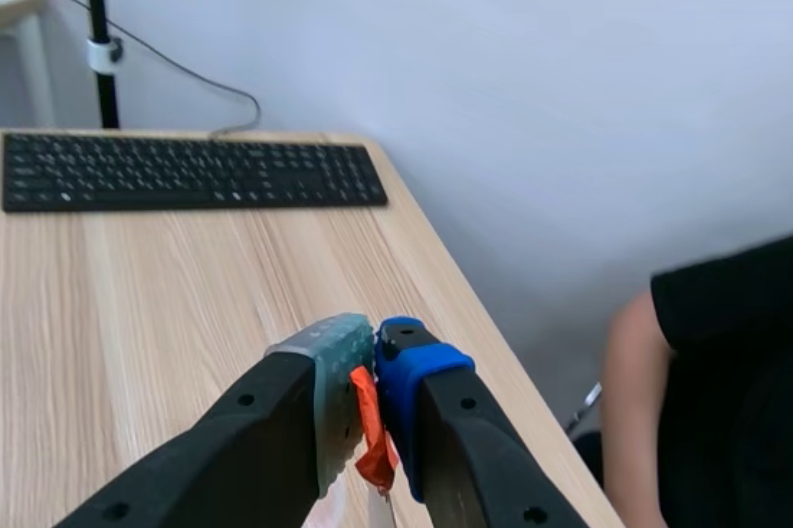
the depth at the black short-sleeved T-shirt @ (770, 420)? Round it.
The black short-sleeved T-shirt @ (770, 420) sits about 59 cm away.
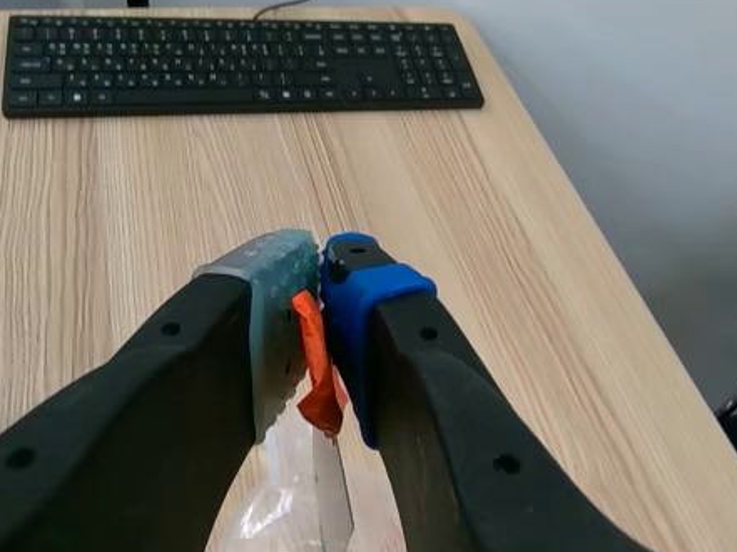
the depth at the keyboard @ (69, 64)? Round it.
The keyboard @ (69, 64) sits about 54 cm away.
